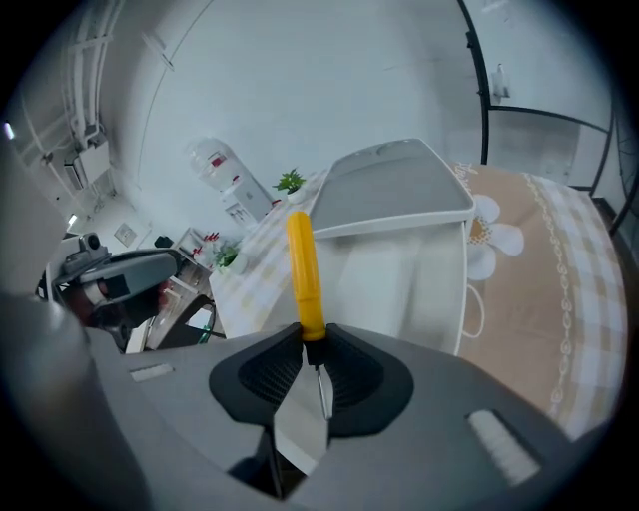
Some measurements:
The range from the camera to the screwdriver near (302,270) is 11 centimeters.
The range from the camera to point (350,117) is 67 centimeters.
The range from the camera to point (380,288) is 17 centimeters.
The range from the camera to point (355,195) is 18 centimeters.
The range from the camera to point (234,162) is 102 centimeters.
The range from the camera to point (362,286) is 18 centimeters.
